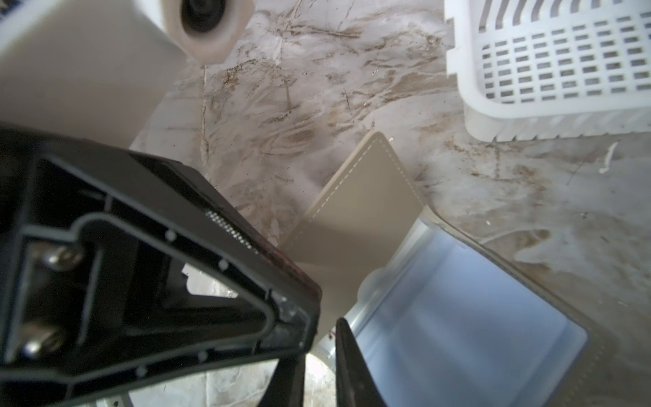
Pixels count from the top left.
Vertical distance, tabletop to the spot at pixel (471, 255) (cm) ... 0.0
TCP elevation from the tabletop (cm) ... 4.9
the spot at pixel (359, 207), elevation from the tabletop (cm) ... 5.2
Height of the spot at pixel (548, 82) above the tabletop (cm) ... 0.0
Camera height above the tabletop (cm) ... 15.0
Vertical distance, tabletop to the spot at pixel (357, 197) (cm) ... 5.6
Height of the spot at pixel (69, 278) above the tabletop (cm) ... 11.4
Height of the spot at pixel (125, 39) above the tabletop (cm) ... 12.0
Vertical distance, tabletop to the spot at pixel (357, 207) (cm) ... 5.3
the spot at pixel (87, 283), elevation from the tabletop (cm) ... 11.0
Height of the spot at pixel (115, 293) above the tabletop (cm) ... 10.4
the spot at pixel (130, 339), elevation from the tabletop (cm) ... 9.7
